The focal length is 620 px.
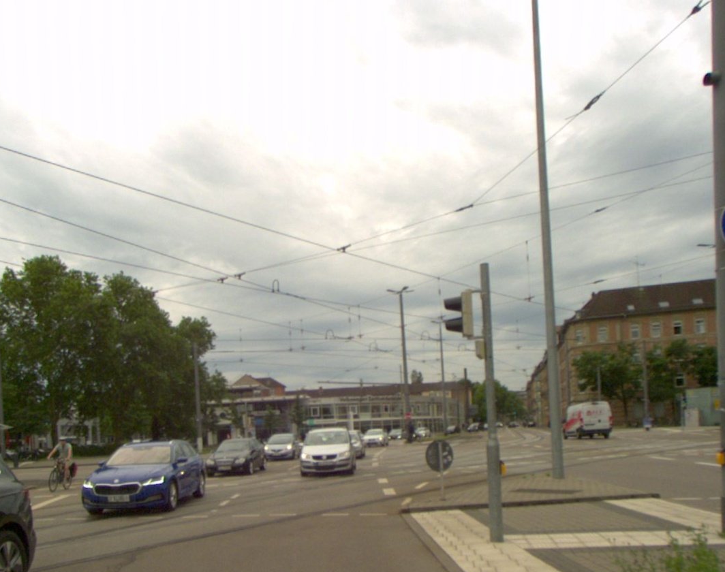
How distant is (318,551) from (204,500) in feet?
24.7

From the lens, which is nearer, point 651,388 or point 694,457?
point 694,457

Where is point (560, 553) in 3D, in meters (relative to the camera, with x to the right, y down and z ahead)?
(2.35, 3.14, 7.14)

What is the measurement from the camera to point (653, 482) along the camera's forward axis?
15.2m

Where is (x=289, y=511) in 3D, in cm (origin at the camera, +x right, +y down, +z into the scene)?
(-148, 447, 1179)

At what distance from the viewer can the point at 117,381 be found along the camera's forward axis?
6198cm

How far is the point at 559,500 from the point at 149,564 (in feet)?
24.3

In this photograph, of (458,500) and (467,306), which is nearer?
(467,306)

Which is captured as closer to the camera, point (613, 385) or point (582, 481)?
point (582, 481)

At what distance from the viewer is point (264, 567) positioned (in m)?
6.93

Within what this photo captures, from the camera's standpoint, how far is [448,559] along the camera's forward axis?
7152 millimetres

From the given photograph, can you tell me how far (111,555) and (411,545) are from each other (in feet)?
13.8

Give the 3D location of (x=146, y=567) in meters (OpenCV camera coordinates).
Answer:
(-2.71, 3.45, 6.97)

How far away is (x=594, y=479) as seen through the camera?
16023mm

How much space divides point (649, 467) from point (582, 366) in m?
65.6

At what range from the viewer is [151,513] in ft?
39.8

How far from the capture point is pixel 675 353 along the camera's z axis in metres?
83.0

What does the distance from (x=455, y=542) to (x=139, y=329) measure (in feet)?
195

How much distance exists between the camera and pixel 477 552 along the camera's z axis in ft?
24.2

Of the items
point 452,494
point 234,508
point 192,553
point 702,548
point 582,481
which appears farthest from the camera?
point 582,481

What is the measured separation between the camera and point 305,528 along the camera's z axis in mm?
9517

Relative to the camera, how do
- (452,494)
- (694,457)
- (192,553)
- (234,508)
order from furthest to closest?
(694,457) → (452,494) → (234,508) → (192,553)

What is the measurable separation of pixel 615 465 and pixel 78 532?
16832 millimetres
